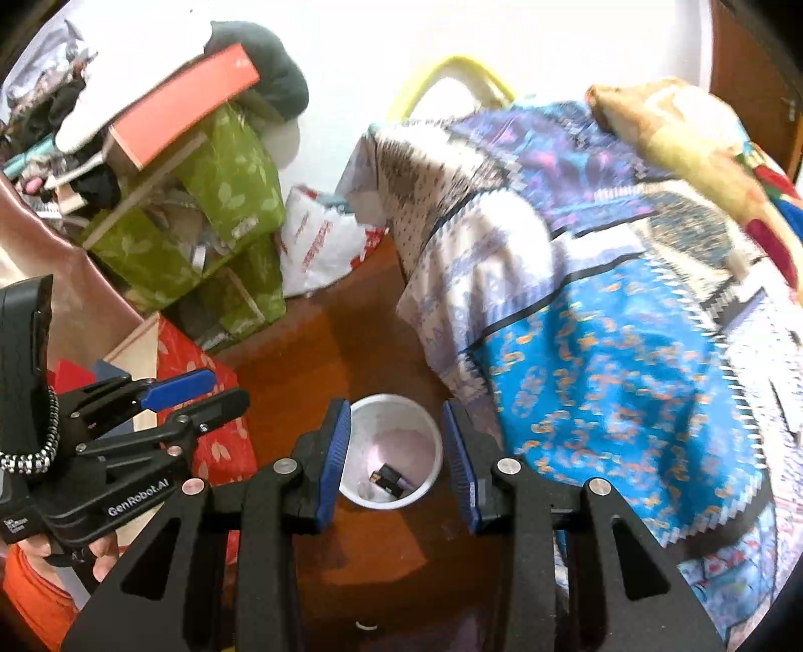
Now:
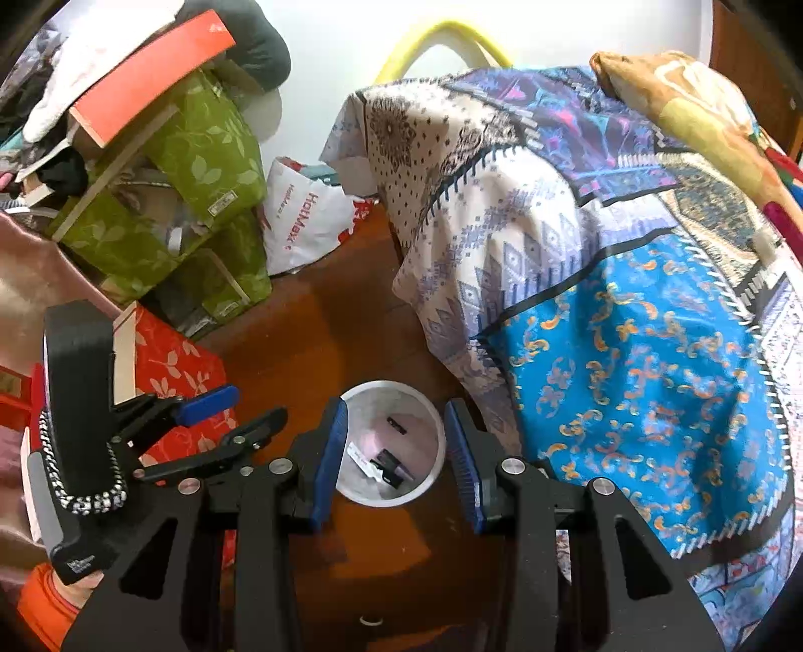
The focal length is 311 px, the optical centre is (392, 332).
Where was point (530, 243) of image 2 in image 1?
[508, 272]
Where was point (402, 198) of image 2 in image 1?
[406, 232]
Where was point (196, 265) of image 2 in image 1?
[219, 284]
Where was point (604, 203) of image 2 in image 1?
[576, 235]
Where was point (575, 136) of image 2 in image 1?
[554, 177]
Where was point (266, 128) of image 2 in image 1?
[284, 155]
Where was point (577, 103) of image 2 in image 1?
[563, 142]
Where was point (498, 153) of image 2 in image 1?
[483, 196]
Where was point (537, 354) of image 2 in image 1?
[513, 364]
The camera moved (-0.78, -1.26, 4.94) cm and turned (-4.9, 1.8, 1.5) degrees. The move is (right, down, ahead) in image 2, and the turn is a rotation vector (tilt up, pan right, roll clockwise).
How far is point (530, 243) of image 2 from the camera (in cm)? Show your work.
Match in image 1: (508, 272)
Lens distortion: too large to triangulate
Estimated depth ~ 19.7 cm
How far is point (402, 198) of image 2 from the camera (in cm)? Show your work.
Match in image 1: (406, 232)
Lens distortion: too large to triangulate
Estimated depth ~ 33.4 cm
